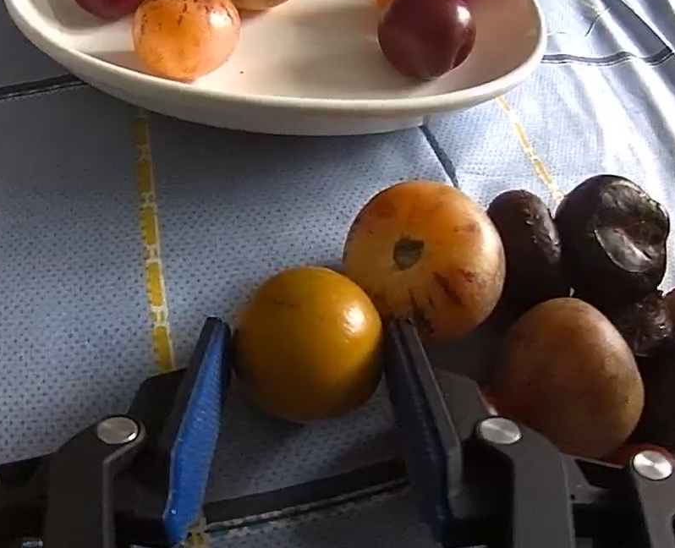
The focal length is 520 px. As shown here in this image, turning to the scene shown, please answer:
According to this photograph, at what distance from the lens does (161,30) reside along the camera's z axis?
151mm

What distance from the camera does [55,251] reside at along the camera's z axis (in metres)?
0.142

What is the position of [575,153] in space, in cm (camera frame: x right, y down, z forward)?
(11.2, -5.3, 22.0)

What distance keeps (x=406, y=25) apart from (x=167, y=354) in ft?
0.480

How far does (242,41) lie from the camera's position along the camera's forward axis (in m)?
0.198

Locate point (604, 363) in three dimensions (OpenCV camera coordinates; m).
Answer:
(0.065, 0.023, 0.115)

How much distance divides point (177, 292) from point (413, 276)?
67mm

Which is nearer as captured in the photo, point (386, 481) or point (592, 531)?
point (592, 531)

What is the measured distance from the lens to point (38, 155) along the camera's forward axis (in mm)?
158

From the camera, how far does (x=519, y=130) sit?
21.8 cm

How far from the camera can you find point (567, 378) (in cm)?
11.5

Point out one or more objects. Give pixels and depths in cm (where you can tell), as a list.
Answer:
- yellow-orange round fruit (310, 355): 11.0 cm
- white oval plate (315, 95)

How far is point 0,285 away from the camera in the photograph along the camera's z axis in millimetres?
132

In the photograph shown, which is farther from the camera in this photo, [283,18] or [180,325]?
[283,18]

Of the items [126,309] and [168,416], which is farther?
[126,309]

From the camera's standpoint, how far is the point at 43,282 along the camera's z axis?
0.449ft

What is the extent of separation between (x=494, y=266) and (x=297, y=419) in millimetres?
63

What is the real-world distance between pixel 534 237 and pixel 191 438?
10.6 centimetres
